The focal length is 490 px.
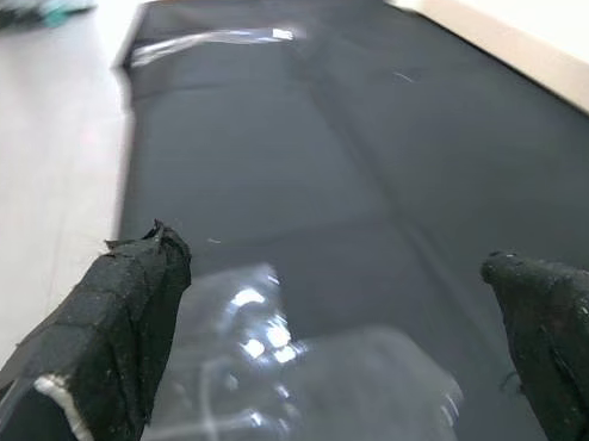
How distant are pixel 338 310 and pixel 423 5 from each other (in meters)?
0.511

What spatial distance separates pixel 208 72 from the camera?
47.5 cm

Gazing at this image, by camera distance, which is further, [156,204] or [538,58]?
[538,58]

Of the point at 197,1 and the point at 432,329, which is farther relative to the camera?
the point at 197,1

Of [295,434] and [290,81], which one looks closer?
[295,434]

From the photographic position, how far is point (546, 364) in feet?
0.262

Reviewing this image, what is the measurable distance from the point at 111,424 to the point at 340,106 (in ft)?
1.190

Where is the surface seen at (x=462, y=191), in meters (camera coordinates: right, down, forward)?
(0.105, -0.018, 0.301)

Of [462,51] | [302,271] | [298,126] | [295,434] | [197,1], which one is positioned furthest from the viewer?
[197,1]

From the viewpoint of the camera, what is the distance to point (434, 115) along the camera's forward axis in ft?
1.263

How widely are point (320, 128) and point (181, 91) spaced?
0.146 m

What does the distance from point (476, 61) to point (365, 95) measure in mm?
142

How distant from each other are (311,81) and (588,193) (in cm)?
25.3

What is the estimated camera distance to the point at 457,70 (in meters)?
0.454

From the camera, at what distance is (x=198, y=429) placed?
0.189 meters

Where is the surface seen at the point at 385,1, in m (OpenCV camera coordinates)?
(0.128, -0.308, 0.665)

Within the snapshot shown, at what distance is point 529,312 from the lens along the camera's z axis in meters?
0.085

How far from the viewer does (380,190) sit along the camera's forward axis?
0.306 meters

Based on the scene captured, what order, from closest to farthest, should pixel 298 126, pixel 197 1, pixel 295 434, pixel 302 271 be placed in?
1. pixel 295 434
2. pixel 302 271
3. pixel 298 126
4. pixel 197 1

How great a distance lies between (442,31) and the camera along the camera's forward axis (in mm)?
550

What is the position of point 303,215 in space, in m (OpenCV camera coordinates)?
(0.005, -0.003, 0.290)

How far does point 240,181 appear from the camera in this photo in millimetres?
321

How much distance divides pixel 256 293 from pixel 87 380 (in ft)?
0.592
